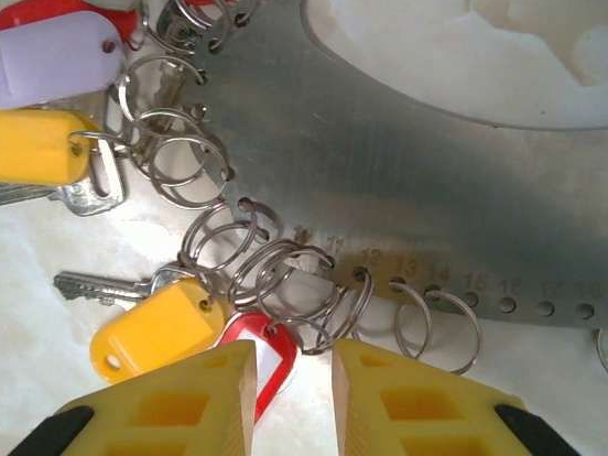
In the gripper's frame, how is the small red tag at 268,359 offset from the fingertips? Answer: 0.7 centimetres to the left, 2.3 centimetres down, 2.2 centimetres forward
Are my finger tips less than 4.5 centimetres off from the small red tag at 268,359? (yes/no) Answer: yes
